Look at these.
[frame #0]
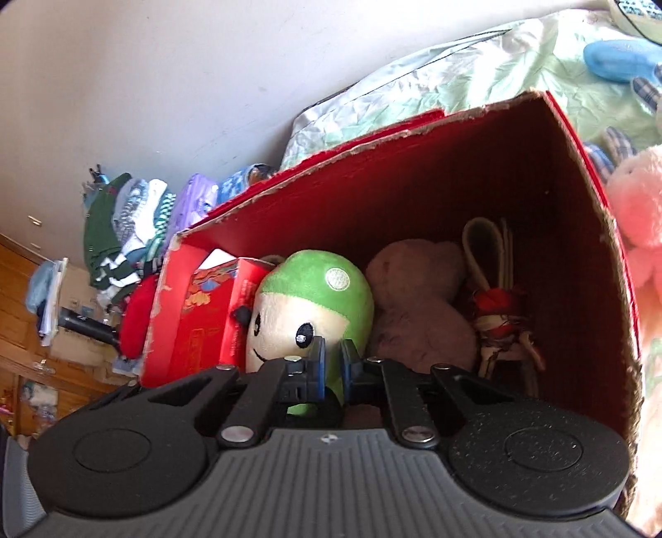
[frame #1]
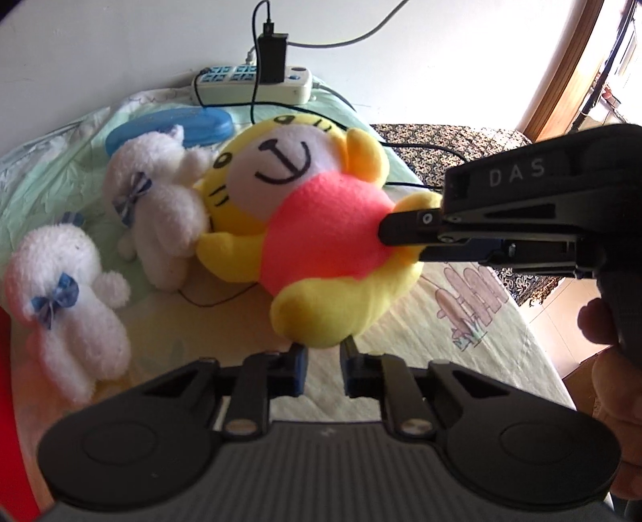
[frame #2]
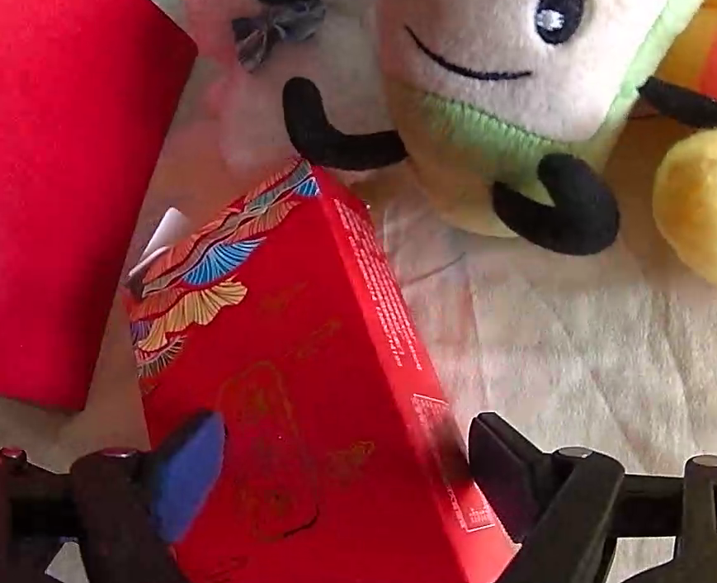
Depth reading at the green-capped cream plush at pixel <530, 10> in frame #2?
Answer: Roughly 10.2 cm
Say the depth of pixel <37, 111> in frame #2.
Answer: Roughly 20.9 cm
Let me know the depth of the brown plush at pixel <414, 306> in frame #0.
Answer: Roughly 18.9 cm
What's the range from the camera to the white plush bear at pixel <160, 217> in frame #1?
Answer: Roughly 16.4 cm
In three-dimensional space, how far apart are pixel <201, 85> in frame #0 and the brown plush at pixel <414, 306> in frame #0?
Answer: Roughly 54.3 cm
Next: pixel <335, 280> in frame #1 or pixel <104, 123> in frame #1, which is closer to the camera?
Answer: Pixel <335, 280> in frame #1
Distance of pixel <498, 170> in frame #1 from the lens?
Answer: Roughly 7.6 cm
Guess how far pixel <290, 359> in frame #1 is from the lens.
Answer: Roughly 9.8 cm
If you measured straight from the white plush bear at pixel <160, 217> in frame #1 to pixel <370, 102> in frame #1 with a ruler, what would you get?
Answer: Roughly 56.8 cm
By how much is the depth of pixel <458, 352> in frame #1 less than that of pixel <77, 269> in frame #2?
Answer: 3.7 cm
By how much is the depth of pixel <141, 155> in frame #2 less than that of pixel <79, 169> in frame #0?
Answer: 41.4 cm
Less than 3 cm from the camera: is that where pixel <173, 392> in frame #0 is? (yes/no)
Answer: No
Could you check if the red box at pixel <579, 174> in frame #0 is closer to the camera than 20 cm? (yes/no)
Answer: Yes
